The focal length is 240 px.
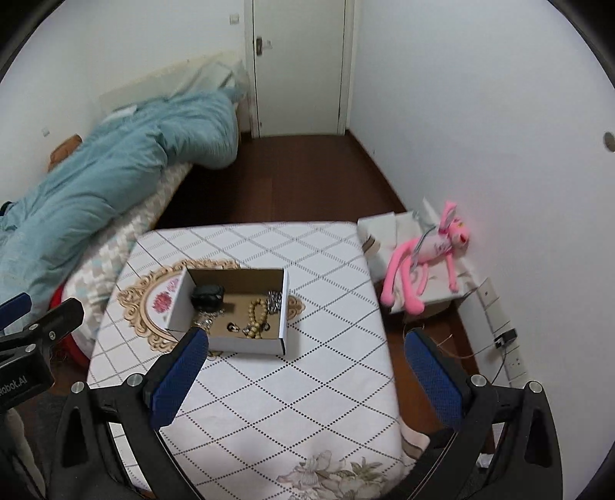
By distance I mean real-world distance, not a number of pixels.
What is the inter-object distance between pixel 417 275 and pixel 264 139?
6.501ft

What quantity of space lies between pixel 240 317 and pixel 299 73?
2.192m

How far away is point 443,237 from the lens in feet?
2.463

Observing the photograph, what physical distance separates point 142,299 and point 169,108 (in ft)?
5.031

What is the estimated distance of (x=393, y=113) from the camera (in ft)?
3.774

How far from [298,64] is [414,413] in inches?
99.23

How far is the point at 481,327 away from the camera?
64.6 centimetres

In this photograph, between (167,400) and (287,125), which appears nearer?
(167,400)

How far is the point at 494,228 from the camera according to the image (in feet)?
1.884

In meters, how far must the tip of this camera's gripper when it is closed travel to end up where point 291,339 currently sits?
0.264

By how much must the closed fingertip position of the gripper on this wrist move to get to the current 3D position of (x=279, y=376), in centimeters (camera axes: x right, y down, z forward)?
(-4.2, 14.1, 20.3)

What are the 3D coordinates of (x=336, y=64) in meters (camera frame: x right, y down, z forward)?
(0.277, -1.789, 1.594)

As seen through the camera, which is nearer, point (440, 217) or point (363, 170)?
point (440, 217)

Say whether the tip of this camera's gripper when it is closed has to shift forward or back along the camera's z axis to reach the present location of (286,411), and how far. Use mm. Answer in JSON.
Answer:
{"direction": "forward", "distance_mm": 167}

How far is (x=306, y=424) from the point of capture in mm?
283

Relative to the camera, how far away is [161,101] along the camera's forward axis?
1479 millimetres

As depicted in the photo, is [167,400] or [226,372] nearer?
[167,400]

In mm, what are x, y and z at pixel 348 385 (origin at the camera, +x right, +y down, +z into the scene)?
(64, 190, 323)

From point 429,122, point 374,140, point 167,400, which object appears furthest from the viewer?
point 374,140

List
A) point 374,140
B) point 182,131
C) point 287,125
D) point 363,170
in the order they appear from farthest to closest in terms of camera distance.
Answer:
point 287,125 → point 363,170 → point 374,140 → point 182,131

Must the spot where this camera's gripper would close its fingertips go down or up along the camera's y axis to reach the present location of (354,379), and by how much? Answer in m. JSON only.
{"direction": "down", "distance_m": 0.147}

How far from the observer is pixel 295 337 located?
37.7 cm

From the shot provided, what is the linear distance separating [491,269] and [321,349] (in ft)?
2.111

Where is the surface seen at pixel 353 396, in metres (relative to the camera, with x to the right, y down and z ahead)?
(0.071, 0.204, 0.312)

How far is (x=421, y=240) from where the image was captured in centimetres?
78.7

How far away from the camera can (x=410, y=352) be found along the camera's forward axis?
100 millimetres

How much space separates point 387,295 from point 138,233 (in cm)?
78.3
